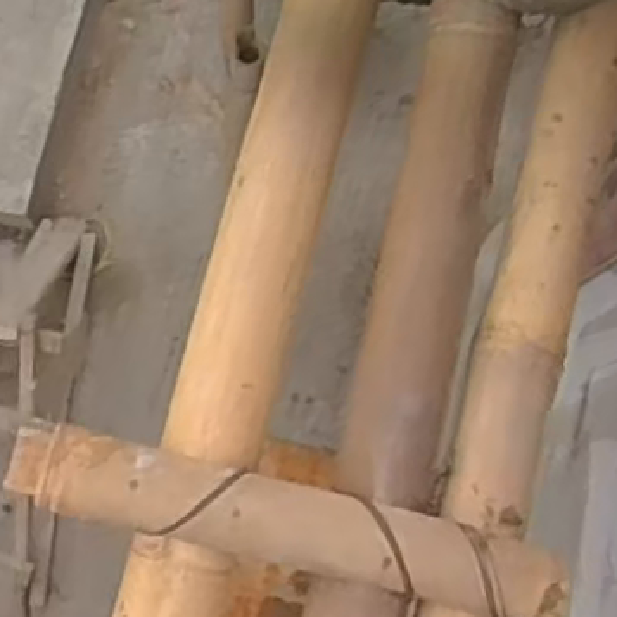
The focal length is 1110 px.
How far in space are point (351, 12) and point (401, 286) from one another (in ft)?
0.788

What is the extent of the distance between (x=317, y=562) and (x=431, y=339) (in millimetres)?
201

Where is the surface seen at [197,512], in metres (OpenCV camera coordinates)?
(-0.084, 0.154, 0.840)

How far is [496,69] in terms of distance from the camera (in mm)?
939

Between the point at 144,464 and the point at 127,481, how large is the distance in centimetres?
1.8

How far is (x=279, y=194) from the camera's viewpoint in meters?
0.908

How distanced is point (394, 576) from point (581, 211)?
0.334m

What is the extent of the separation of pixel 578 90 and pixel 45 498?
0.545 meters

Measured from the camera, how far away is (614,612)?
128.3cm

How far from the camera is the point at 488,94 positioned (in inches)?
36.91

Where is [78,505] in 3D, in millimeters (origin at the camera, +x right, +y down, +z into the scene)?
(-172, 147, 825)

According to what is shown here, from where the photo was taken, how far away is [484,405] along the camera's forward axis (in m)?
0.896

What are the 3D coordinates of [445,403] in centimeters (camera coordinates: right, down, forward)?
(11.1, 7.7, 91.5)

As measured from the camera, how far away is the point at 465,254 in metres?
0.928

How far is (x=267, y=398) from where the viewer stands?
88.3 centimetres

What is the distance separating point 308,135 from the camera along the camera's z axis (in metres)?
0.914

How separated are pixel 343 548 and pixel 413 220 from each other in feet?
0.876

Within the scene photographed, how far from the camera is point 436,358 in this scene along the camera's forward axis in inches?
35.74
